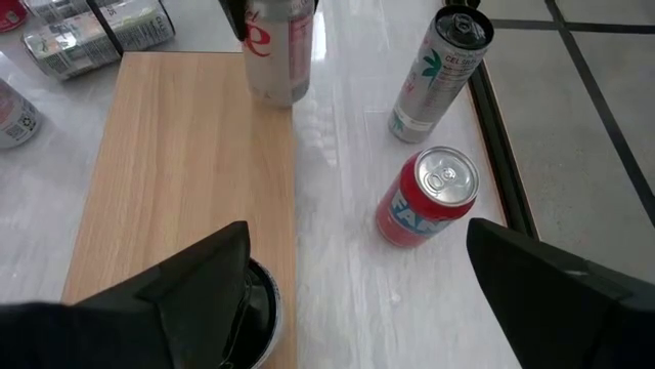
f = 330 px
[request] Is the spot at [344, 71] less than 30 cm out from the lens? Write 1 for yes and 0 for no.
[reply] 0
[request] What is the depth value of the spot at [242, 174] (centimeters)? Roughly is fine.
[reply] 34
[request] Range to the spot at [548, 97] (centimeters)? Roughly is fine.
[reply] 161
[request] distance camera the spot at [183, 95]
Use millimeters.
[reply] 367
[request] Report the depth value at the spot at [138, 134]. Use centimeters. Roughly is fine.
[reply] 34
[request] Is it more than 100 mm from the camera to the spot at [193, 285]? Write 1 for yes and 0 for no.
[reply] 0
